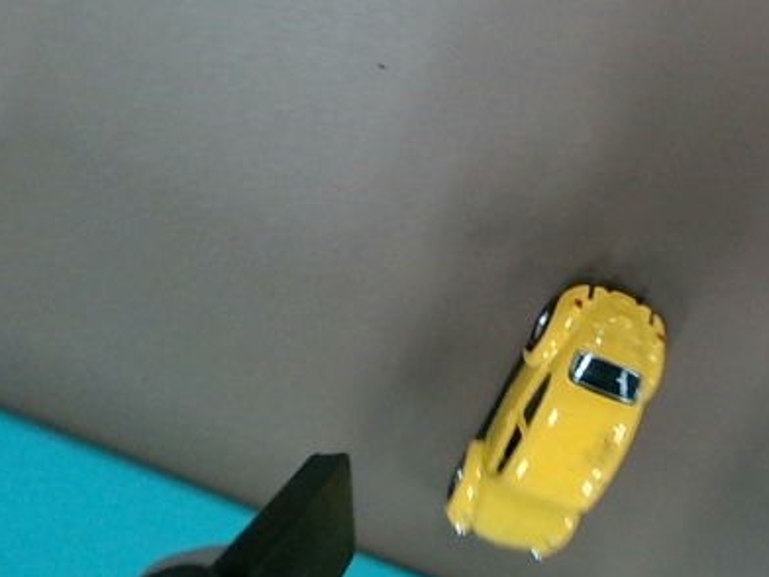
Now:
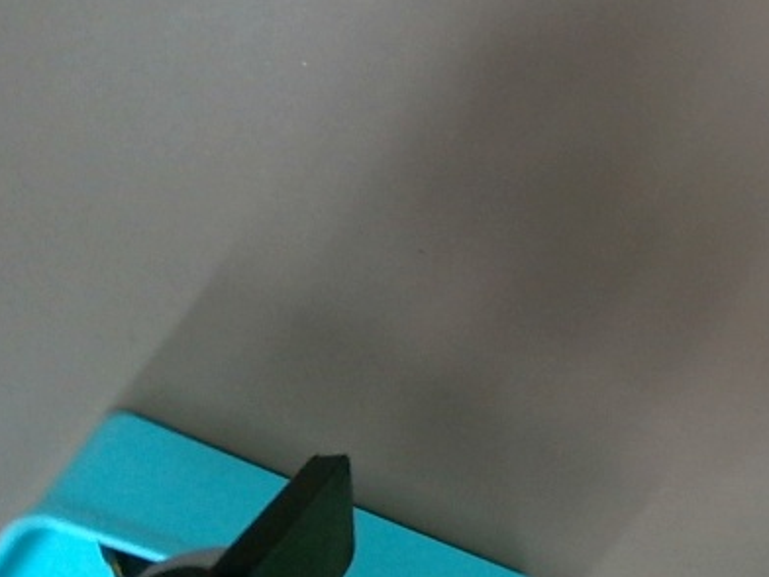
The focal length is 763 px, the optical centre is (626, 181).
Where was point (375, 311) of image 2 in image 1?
[307, 184]
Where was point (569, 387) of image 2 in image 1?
[671, 333]
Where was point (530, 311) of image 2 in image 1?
[592, 187]
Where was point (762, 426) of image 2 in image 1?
out of view
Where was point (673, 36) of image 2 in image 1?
out of view
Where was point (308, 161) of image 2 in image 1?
out of view
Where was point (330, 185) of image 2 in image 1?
out of view
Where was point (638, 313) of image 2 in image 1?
out of view
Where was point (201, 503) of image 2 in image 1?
out of view
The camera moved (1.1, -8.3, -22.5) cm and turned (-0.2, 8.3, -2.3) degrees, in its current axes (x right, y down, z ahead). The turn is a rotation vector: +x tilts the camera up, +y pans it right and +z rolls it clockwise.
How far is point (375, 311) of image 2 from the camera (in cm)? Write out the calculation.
Same point in image 1: (307, 184)
Lens distortion: small
Corrected for the turn = (307, 184) rotated by (0.2, -8.3, 2.3) degrees = (168, 165)
Shift in x = 168 - 375 = -207 px
Pixels from centre = 168 - 626 = -458 px
Depth = (focal length × move right - pixels from centre × move ahead) / shift = (763 × 1.1 - (-458) × (-22.5)) / (-207) = (839.3 - 10305) / (-207) = -9465.7 / (-207) = 45.7 cm
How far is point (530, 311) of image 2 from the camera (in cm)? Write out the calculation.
Same point in image 1: (592, 187)
Lens distortion: small
Corrected for the turn = (592, 187) rotated by (0.2, -8.3, 2.3) degrees = (480, 181)
Shift in y = 181 - 311 = -130 px
Pixels from centre = 181 - 181 = 0 px
Depth = (focal length × move down - pixels from centre × move ahead) / shift = (763 × (-8.3) - 0 × (-22.5)) / (-130) = (-6332.9 - 0) / (-130) = -6332.9 / (-130) = 48.7 cm
